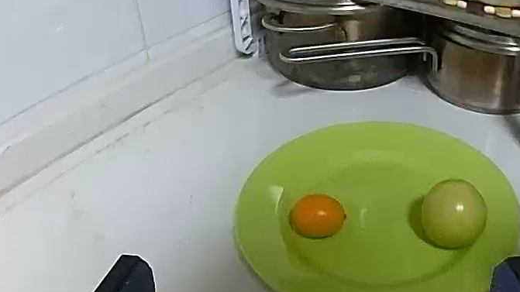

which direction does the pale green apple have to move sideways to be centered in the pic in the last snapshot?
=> left
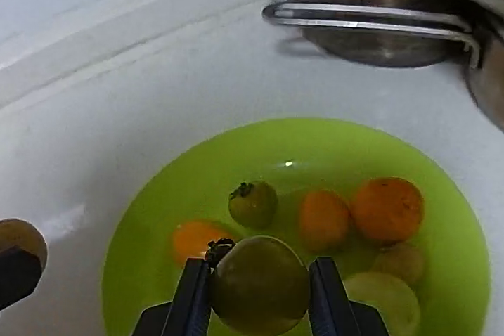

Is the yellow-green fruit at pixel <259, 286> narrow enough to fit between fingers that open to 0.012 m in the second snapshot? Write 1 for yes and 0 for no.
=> 0
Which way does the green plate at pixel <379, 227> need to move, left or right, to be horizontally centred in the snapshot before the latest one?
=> left
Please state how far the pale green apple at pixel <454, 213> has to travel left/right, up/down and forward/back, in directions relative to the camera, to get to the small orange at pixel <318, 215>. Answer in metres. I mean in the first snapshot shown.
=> left: 0.094 / down: 0.004 / forward: 0.022
